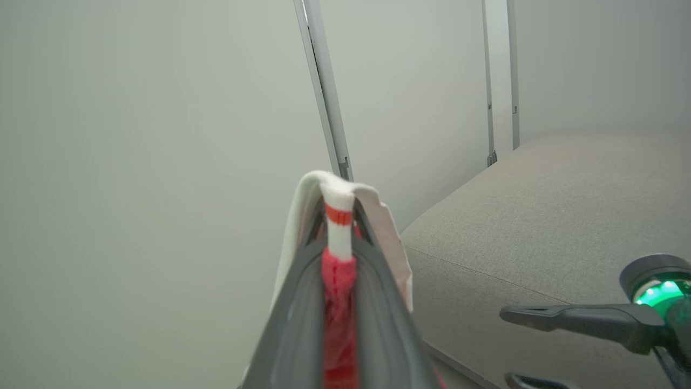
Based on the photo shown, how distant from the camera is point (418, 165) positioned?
3.461 feet

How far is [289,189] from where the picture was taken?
2.216 feet

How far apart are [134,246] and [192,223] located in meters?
0.102

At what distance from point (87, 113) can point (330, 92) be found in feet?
1.712

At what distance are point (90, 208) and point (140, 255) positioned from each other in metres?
0.115

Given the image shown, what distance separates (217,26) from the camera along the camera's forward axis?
1.747ft

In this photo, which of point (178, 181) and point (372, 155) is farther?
point (372, 155)

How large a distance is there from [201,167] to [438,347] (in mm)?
624

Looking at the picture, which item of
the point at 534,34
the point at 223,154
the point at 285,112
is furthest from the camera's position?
the point at 534,34

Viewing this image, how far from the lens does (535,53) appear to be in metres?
1.221

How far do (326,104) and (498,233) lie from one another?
1.727ft

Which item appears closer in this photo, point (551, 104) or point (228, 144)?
point (228, 144)

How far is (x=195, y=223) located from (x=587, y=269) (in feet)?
2.241

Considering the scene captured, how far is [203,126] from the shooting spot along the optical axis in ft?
1.747

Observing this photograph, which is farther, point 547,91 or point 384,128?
point 547,91

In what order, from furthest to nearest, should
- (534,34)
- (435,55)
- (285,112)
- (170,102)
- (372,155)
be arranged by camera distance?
1. (534,34)
2. (435,55)
3. (372,155)
4. (285,112)
5. (170,102)

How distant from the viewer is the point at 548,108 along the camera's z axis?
1.270 meters

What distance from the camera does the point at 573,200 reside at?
533 mm

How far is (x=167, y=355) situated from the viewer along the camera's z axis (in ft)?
1.709

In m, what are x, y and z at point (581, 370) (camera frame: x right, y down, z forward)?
(0.324, 0.252, 0.337)

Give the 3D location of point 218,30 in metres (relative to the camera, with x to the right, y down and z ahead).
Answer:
(-0.255, -0.318, 0.535)

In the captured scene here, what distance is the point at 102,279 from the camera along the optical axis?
445 mm

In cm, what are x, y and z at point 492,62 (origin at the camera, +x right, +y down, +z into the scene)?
(78.1, -64.7, 136.8)
